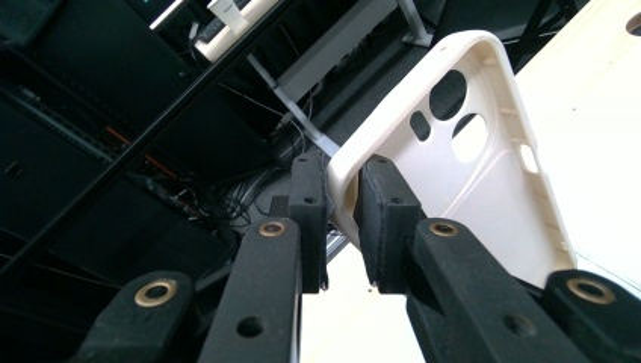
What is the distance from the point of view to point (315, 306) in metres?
0.36

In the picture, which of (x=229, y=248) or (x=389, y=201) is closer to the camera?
(x=389, y=201)

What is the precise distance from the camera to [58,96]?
1.30 m

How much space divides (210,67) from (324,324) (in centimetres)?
68.6

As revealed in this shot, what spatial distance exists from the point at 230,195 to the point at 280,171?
35.2 cm

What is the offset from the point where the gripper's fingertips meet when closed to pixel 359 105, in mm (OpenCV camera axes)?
(185, -387, 1538)

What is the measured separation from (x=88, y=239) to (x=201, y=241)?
0.40 m

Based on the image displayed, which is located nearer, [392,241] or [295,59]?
[392,241]

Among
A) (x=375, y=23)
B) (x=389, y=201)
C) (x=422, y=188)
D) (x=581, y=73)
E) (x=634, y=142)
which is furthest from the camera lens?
(x=375, y=23)

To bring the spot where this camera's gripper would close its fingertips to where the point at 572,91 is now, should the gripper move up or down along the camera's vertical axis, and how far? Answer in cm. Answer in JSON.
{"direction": "up", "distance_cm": 9.6}

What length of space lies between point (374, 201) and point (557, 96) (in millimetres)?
369

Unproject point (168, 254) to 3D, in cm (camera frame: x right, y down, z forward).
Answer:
(-58.7, 28.3, 126.6)

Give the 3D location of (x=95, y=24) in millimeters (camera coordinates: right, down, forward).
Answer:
(-797, -557, 1156)

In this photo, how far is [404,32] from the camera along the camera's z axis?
1.82 metres

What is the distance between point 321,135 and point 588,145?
1364mm

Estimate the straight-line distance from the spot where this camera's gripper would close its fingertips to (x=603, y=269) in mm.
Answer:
229

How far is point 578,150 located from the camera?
28.5 cm

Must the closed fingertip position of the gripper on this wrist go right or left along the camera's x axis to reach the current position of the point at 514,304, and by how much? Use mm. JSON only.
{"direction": "right", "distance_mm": 22}

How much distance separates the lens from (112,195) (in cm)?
110.8

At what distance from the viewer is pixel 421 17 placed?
63.89 inches

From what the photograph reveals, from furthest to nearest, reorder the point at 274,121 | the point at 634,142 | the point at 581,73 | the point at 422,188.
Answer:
the point at 274,121 > the point at 581,73 > the point at 634,142 > the point at 422,188

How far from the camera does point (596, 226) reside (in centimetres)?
24.5

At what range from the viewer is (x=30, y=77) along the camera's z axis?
123.3 cm

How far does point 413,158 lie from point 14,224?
4.073 ft

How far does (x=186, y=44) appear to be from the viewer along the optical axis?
1294 mm

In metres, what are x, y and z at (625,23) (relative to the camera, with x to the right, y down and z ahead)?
(0.332, -0.172, 0.356)

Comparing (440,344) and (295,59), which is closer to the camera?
(440,344)
